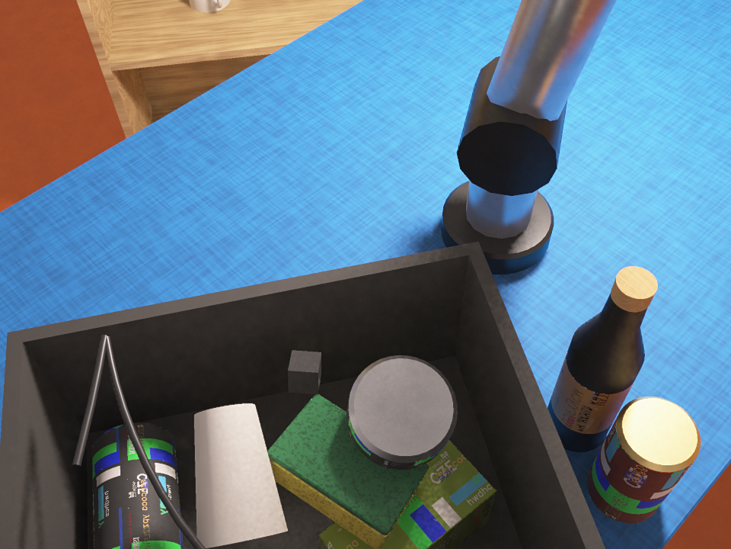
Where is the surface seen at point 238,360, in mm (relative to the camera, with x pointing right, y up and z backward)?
(-117, -79, -714)

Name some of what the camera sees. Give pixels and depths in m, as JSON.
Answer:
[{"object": "can", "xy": [643, 458], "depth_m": 0.603}, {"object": "bottle", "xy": [602, 364], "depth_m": 0.620}]

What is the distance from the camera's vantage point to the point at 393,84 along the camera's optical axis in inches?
42.06

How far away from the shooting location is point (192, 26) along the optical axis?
5.004 feet

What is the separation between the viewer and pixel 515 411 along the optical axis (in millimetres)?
616

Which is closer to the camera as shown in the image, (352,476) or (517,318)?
(352,476)

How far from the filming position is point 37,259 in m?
0.893

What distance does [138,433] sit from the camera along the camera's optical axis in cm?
67.7

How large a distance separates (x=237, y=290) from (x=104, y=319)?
0.360 feet

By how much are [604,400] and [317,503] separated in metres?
0.255

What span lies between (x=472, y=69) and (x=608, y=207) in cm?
29.8

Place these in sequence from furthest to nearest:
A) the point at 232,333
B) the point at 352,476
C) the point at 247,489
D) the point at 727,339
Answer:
the point at 727,339
the point at 232,333
the point at 352,476
the point at 247,489

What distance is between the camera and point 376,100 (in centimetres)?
104.9

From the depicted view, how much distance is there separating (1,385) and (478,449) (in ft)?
1.602

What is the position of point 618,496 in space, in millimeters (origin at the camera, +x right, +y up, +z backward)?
(216, -189, -658)

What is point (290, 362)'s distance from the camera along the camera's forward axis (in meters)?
0.634

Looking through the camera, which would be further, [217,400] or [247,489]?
[217,400]

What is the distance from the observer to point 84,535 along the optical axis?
68.4 cm
